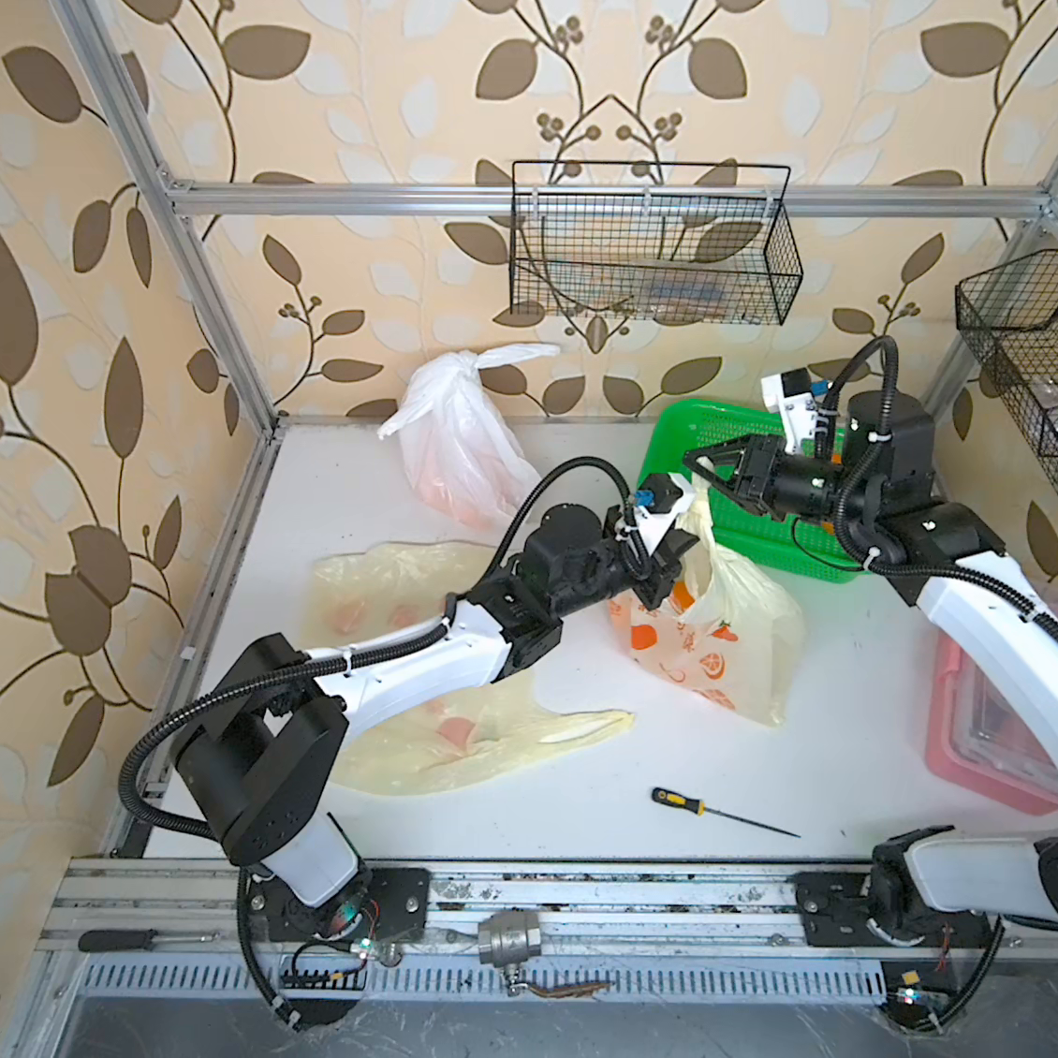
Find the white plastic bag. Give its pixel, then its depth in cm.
(467, 463), 100.2 cm
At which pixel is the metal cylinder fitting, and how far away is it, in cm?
(509, 937), 70.0 cm
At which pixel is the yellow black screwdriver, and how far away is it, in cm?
(674, 799), 82.1 cm
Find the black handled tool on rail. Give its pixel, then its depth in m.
(125, 940), 0.718 m
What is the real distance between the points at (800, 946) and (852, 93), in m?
0.99
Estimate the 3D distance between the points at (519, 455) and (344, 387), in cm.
37.3
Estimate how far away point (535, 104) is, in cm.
85.3
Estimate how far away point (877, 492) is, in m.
0.57
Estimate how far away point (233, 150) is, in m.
0.90
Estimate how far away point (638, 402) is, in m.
1.24
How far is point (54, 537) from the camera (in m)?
0.76
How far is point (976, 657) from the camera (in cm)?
51.3
